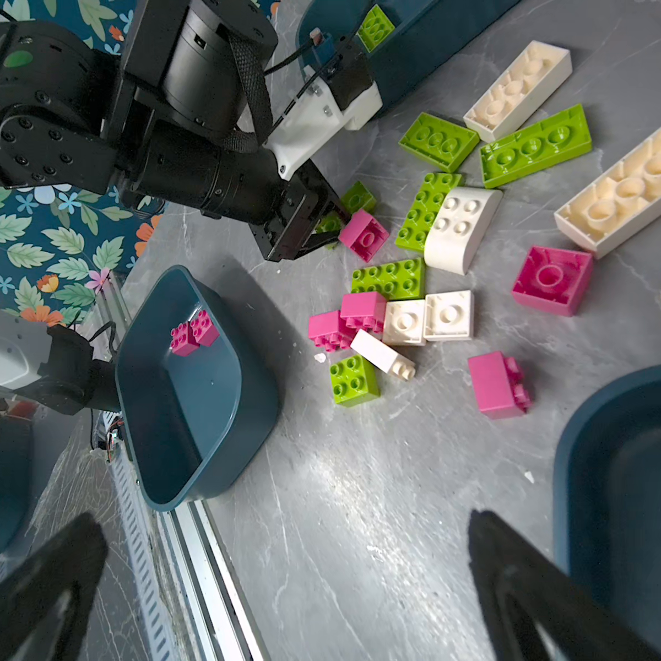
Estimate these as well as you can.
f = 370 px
<question>If the robot picked up the lime brick near (552, 141), which way would it have to carry it in the image to reach the small white square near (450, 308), down or up?
(A) down
(B) up</question>
<answer>A</answer>
<question>On the image's horizontal axis, does the lime brick near (552, 141) fall left or right of the small white square?
(A) left
(B) right</question>
<answer>B</answer>
<question>For moving the pink lego near (501, 393) to the lime brick near (552, 141), state the direction in the image: up or down.
(A) down
(B) up</question>
<answer>B</answer>
